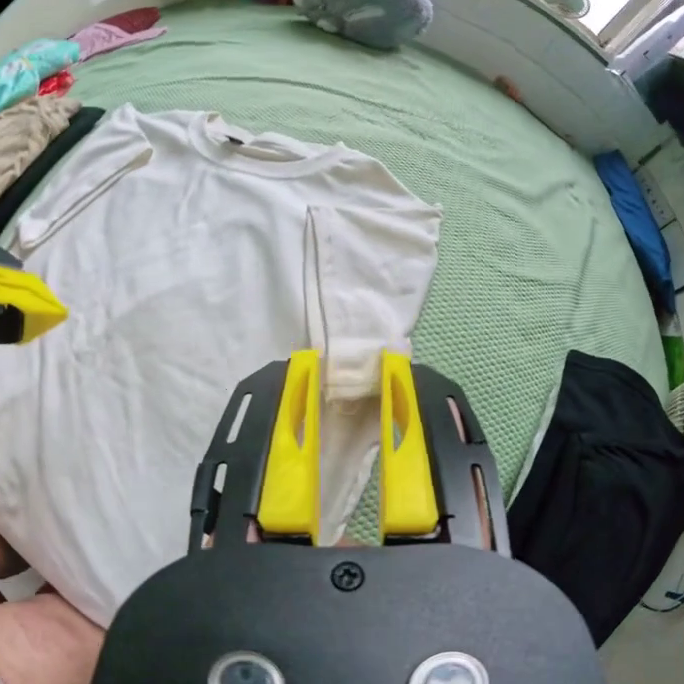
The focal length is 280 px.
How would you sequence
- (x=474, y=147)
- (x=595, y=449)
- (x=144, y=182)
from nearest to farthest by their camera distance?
(x=595, y=449), (x=144, y=182), (x=474, y=147)

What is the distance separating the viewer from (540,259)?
31.9cm

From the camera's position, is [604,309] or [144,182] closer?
[144,182]

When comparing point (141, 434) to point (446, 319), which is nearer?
point (141, 434)

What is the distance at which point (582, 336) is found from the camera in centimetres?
30.4

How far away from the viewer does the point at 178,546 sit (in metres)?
0.140

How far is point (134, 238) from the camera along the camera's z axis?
0.684 ft

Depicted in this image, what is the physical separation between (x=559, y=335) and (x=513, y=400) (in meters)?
0.131

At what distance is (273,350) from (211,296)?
68 mm

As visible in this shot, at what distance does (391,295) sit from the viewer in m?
0.230

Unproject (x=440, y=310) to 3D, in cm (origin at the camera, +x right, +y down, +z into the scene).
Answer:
(8.9, -3.0, 24.2)

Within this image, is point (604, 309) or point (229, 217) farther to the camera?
point (604, 309)

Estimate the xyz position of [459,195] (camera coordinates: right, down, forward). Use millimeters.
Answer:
(149, -193, 317)

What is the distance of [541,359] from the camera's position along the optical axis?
10.08 inches

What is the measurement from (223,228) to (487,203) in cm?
33.1

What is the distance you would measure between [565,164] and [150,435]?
1.054 metres

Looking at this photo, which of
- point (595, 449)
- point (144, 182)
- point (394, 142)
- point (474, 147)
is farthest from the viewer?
point (474, 147)

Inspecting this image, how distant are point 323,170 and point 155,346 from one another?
0.233m

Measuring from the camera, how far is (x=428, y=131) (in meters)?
0.389

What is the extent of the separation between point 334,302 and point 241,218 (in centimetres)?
12.3

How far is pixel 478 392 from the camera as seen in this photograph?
0.225 metres

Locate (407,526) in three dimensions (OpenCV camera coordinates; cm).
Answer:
(1.5, 4.3, 5.6)

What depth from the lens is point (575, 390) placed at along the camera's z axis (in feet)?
0.662
